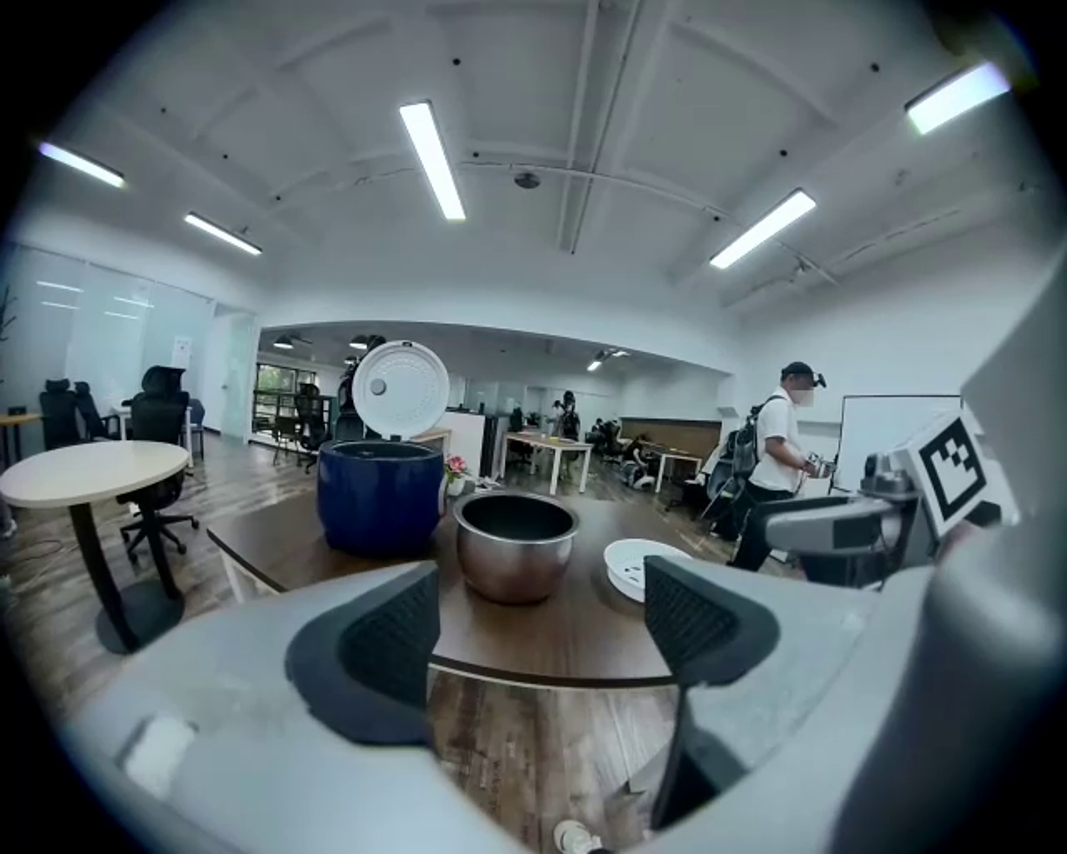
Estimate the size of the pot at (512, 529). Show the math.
Actual size ≈ 17.9 cm
Edges: (457, 547), (571, 547)
Size in pixels = 571 - 457 = 114 px
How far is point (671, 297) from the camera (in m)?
3.082
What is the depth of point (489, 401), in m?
5.171
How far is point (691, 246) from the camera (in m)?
2.369
